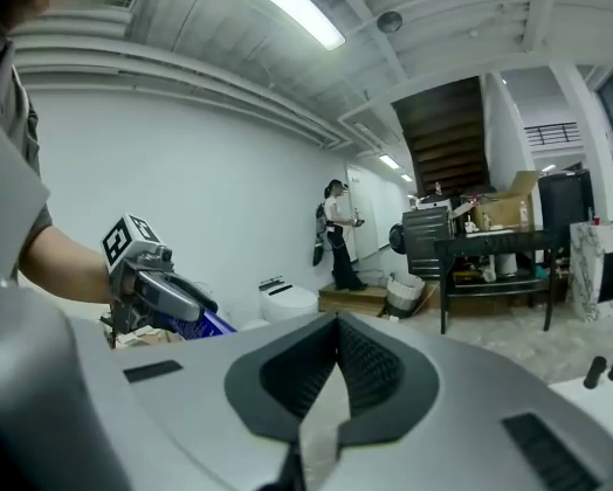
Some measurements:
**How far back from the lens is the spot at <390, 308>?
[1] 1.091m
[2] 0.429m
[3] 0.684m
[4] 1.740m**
4

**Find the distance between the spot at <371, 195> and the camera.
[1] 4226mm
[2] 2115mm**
1

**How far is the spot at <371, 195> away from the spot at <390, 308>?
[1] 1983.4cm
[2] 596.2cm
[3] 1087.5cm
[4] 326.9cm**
4

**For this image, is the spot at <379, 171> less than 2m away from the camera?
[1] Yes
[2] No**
2

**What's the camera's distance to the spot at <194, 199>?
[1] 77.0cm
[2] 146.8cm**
2

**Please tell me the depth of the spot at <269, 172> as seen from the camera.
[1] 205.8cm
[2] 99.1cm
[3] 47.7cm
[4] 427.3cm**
1

